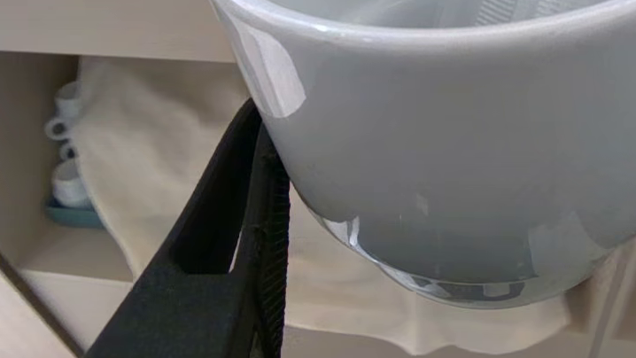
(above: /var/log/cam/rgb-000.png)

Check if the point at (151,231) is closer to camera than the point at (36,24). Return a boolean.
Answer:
False
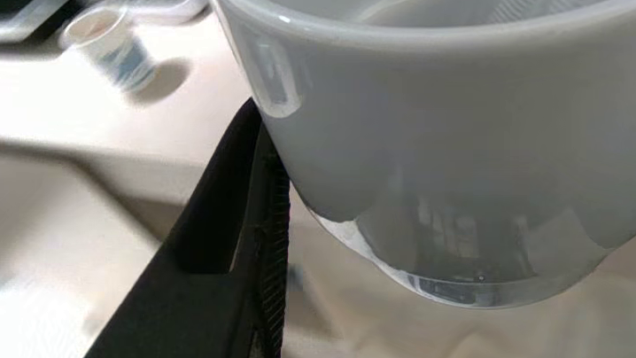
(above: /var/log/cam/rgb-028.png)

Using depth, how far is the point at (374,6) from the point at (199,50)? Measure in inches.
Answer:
27.1 in.
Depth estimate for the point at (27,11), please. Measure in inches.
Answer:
36.0 in.
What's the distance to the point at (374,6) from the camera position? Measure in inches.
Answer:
4.9 in.
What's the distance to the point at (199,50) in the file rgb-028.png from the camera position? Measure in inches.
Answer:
30.7 in.
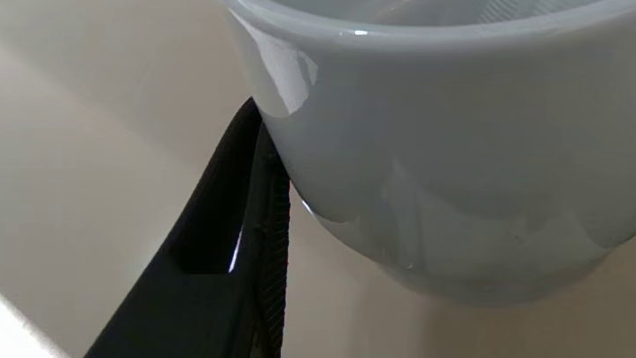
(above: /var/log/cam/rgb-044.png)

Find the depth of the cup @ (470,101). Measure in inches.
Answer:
2.4 in.
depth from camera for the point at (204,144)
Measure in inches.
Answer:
8.7 in.
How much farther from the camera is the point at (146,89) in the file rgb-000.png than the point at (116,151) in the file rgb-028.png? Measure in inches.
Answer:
6.0 in.
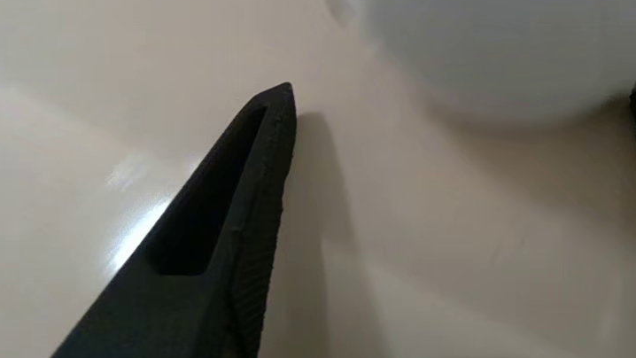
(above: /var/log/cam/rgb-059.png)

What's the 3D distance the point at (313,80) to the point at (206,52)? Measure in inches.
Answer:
0.9 in.
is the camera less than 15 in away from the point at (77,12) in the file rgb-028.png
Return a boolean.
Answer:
False
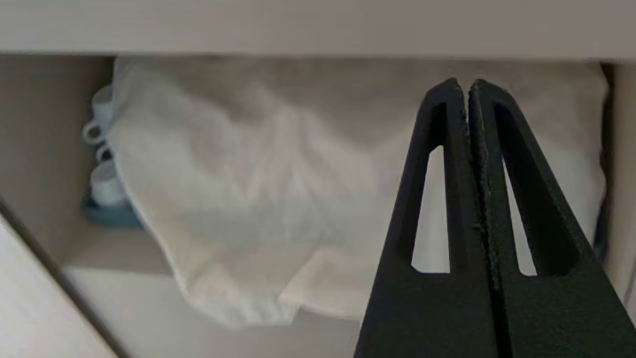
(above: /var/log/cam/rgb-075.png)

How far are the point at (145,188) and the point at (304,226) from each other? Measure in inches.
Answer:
9.4 in.
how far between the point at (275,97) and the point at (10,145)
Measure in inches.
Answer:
14.2 in.
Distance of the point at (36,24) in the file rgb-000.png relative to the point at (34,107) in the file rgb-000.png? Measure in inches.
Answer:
15.8 in.
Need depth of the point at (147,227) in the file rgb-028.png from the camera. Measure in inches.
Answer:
34.1 in.
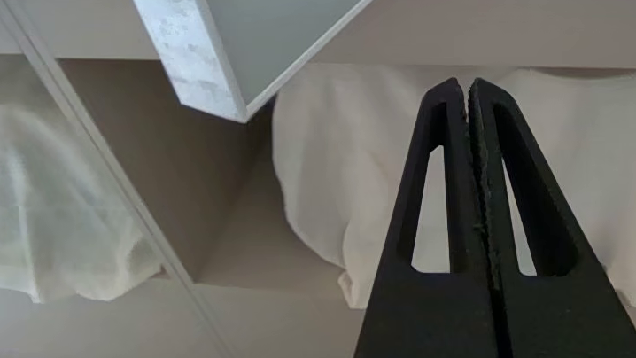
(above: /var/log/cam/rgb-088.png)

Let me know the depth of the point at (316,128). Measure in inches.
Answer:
27.2 in.
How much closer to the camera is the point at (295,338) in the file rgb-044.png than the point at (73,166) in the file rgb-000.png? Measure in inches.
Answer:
30.2 in.
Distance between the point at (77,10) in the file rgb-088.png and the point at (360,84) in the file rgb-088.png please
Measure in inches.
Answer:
10.9 in.
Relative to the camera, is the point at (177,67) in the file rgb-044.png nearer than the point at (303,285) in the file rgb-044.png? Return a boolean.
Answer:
False
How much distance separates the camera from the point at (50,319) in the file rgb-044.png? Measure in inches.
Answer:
7.9 in.
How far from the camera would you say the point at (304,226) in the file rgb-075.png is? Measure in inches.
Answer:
33.3 in.
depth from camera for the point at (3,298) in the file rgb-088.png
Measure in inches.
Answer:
40.8 in.
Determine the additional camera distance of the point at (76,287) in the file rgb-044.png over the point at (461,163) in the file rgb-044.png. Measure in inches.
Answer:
5.3 in.
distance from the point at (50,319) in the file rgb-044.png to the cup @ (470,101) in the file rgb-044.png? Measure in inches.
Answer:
7.0 in.
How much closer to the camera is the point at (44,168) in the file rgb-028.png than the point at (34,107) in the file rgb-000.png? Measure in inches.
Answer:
4.7 in.
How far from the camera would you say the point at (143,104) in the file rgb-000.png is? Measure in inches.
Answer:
33.2 in.
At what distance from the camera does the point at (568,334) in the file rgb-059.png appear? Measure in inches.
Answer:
3.4 in.
